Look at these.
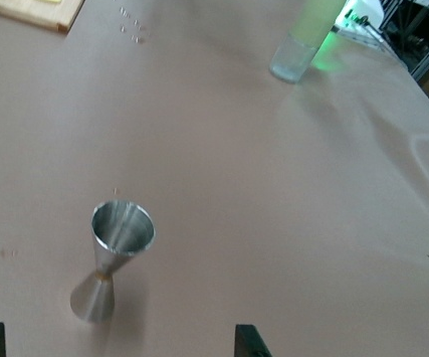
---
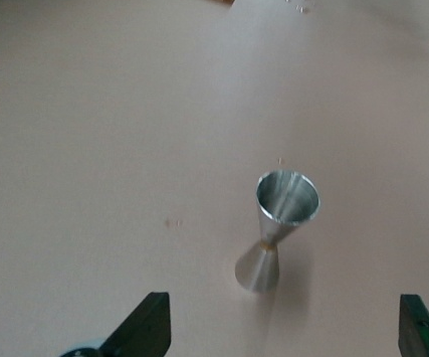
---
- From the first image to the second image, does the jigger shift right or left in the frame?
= right
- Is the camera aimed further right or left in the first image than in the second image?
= right
